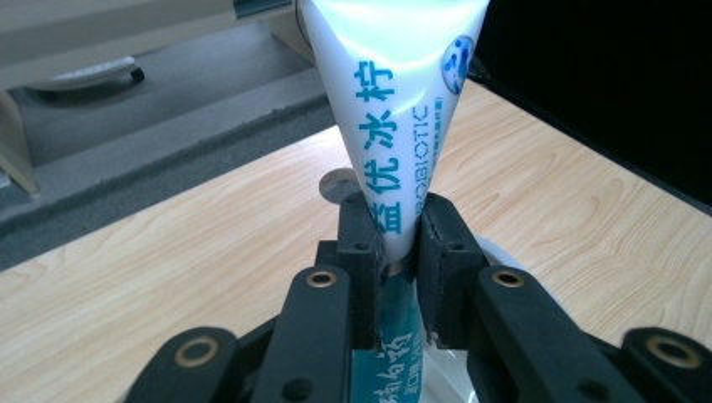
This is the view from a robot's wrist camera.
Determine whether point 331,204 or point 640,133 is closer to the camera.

Point 331,204

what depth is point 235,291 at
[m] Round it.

0.28 metres

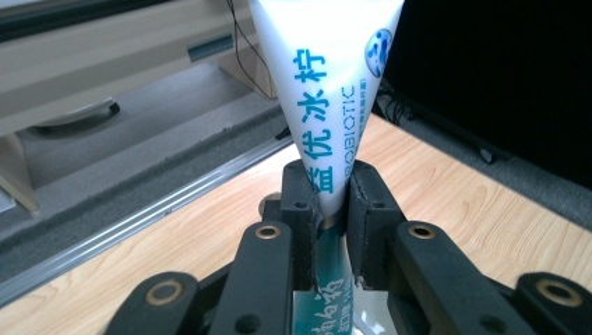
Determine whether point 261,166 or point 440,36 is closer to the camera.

Point 261,166

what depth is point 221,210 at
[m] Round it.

0.40 metres

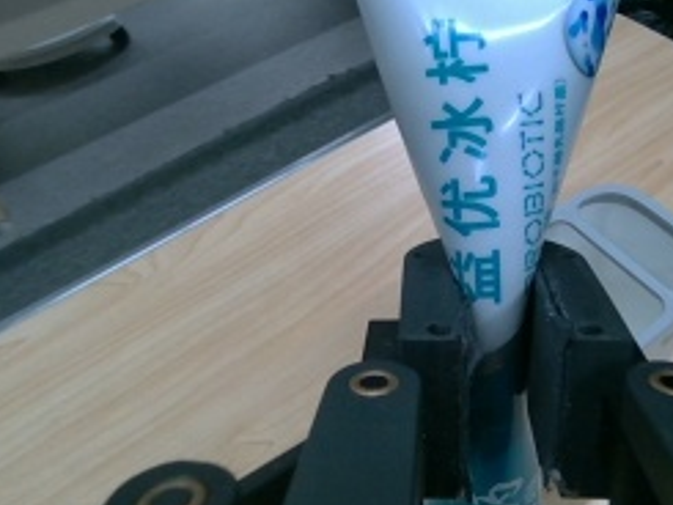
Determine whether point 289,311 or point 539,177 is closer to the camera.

Point 539,177

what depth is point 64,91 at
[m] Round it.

1.70 metres

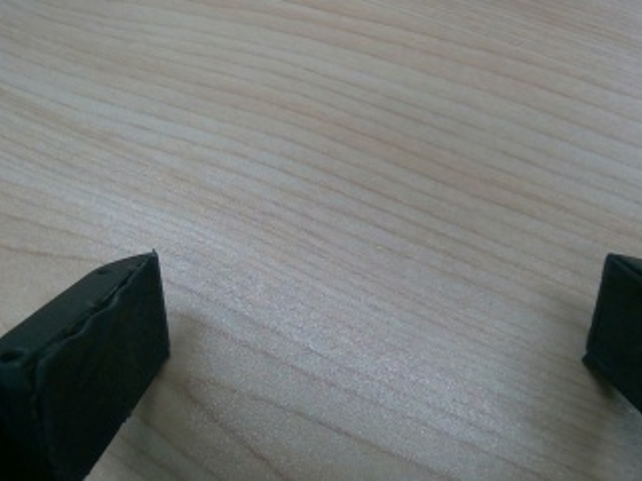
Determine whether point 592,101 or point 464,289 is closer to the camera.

Point 464,289

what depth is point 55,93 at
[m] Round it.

0.13 metres

